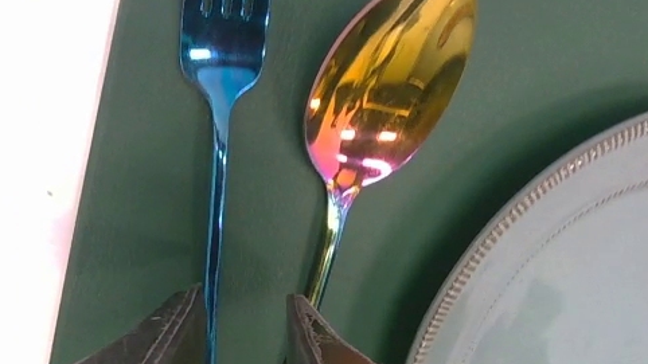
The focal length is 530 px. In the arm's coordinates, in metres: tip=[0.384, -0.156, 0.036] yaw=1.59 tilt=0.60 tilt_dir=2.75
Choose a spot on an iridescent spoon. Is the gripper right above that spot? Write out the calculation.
Iridescent spoon: at (385, 85)
Where the gripper would land: (229, 270)
Offset right in the picture ≈ 0.035 m
Offset up in the picture ≈ 0.059 m
Picture right, in the arm's axes = (cos(yaw), sin(yaw)) = (cos(1.59), sin(1.59)) = (-0.019, 1.000)
Picture up, in the arm's axes = (-sin(yaw), cos(yaw)) = (-1.000, -0.019)
Move = offset right × picture right + offset up × picture up = 0.035 × (-0.019, 1.000) + 0.059 × (-1.000, -0.019) = (-0.060, 0.034) m
Goal = tip + move = (0.384, -0.156) + (-0.060, 0.034) = (0.324, -0.122) m
Distance to move = √((-0.060)² + 0.034²) = 0.069 m
Lined up (within 0.02 m)? 0.069 ≥ 0.02, so no
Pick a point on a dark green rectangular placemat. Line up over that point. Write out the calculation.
Dark green rectangular placemat: at (580, 50)
Where the gripper would land: (229, 270)
Offset right in the picture ≈ 0.119 m
Offset up in the picture ≈ 0.068 m
Picture right, in the arm's axes = (cos(yaw), sin(yaw)) = (cos(1.59), sin(1.59)) = (-0.019, 1.000)
Picture up, in the arm's axes = (-sin(yaw), cos(yaw)) = (-1.000, -0.019)
Move = offset right × picture right + offset up × picture up = 0.119 × (-0.019, 1.000) + 0.068 × (-1.000, -0.019) = (-0.070, 0.118) m
Goal = tip + move = (0.384, -0.156) + (-0.070, 0.118) = (0.314, -0.038) m
Distance to move = √((-0.070)² + 0.118²) = 0.137 m
Lined up to begin with (within 0.02 m)? 0.137 ≥ 0.02, so no
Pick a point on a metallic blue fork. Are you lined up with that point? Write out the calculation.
Metallic blue fork: at (223, 23)
Where the gripper would land: (229, 270)
Offset right in the picture ≈ -0.002 m
Offset up in the picture ≈ 0.074 m
Picture right, in the arm's axes = (cos(yaw), sin(yaw)) = (cos(1.59), sin(1.59)) = (-0.019, 1.000)
Picture up, in the arm's axes = (-sin(yaw), cos(yaw)) = (-1.000, -0.019)
Move = offset right × picture right + offset up × picture up = -0.002 × (-0.019, 1.000) + 0.074 × (-1.000, -0.019) = (-0.074, -0.003) m
Goal = tip + move = (0.384, -0.156) + (-0.074, -0.003) = (0.310, -0.159) m
Distance to move = √((-0.074)² + (-0.003)²) = 0.074 m
Lined up (within 0.02 m)? 0.074 ≥ 0.02, so no
